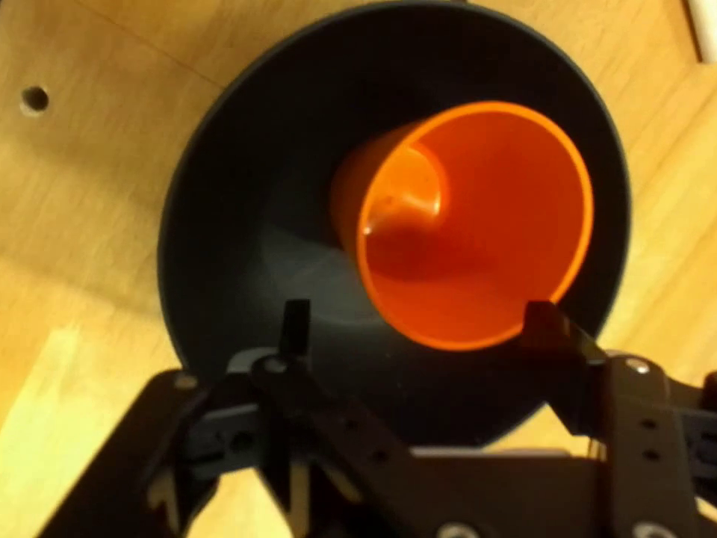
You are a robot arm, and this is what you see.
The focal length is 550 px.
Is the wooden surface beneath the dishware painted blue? No, it is light natural wood.
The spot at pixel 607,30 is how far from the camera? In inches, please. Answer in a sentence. The estimated depth of the spot at pixel 607,30 from the camera is 10.3 inches.
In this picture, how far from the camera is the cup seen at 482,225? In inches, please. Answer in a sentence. By my estimate, the cup seen at 482,225 is 9.1 inches from the camera.
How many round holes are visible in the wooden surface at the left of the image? There is one round hole visible.
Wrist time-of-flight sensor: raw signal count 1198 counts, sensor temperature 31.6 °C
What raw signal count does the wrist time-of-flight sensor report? The wrist time-of-flight sensor reports a raw signal count of 1198 counts.
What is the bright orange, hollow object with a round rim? A cup.
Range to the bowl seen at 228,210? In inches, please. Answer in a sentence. The bowl seen at 228,210 sits 8.7 inches from the camera.
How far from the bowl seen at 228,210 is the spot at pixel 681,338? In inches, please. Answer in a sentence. The spot at pixel 681,338 and the bowl seen at 228,210 are 10.4 inches apart.
